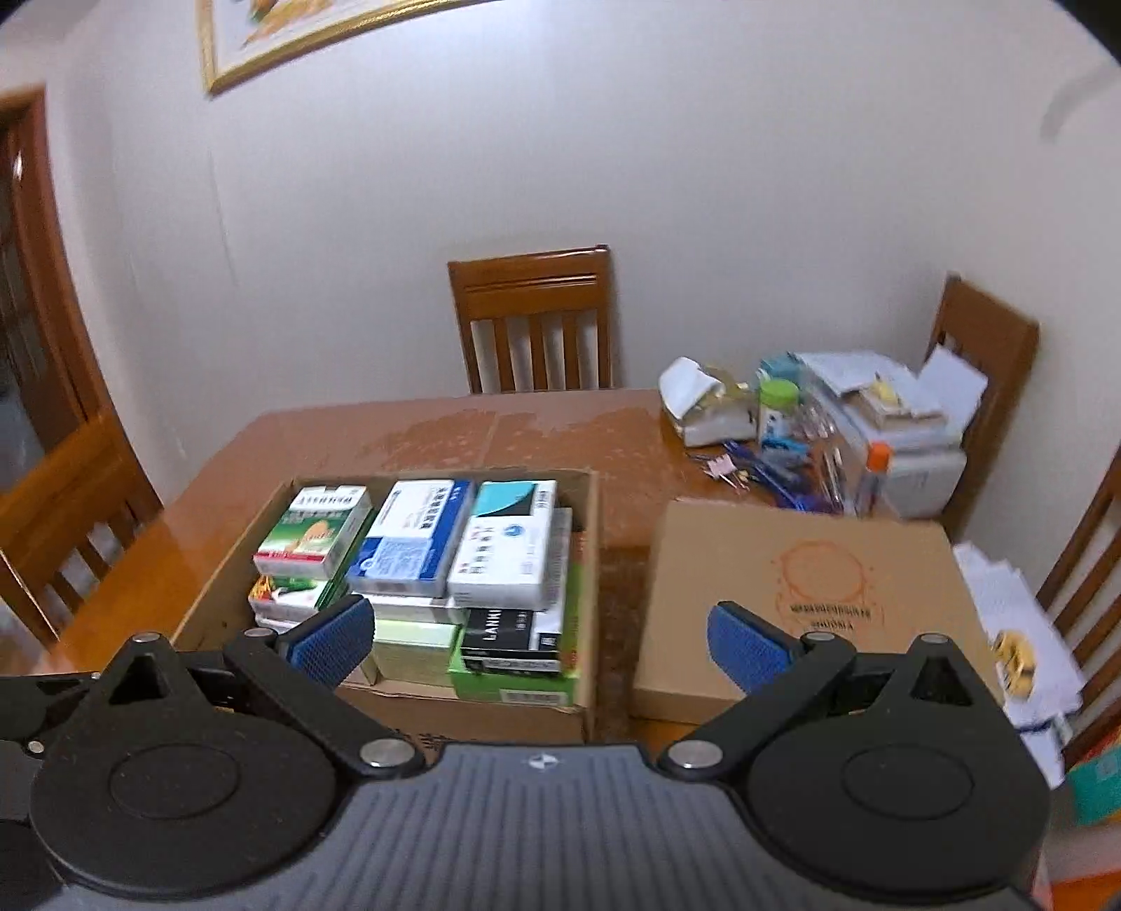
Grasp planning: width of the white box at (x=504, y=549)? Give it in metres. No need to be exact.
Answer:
0.06 m
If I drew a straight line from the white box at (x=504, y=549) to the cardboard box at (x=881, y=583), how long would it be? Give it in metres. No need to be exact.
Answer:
0.32 m
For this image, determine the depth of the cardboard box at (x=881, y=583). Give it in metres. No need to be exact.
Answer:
0.37 m
